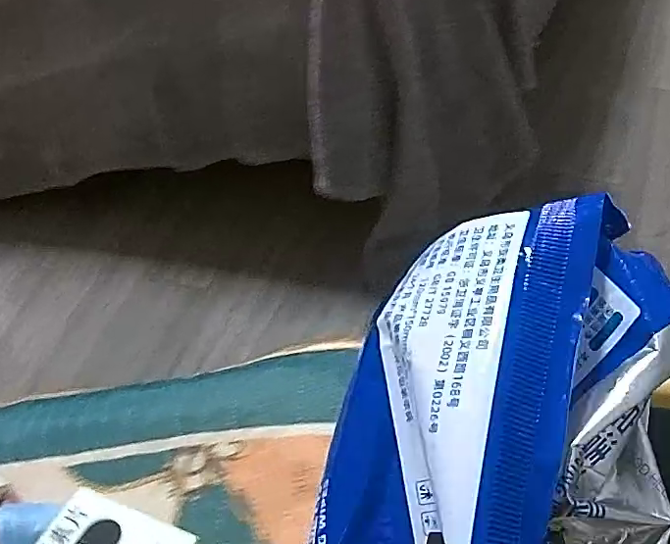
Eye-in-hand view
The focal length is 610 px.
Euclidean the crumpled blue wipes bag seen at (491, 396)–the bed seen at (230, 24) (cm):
57.6
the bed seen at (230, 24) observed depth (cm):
58.8
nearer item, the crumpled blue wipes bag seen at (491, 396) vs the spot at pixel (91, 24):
crumpled blue wipes bag seen at (491, 396)
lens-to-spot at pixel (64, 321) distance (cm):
85.6
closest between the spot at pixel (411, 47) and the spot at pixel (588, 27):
spot at pixel (411, 47)
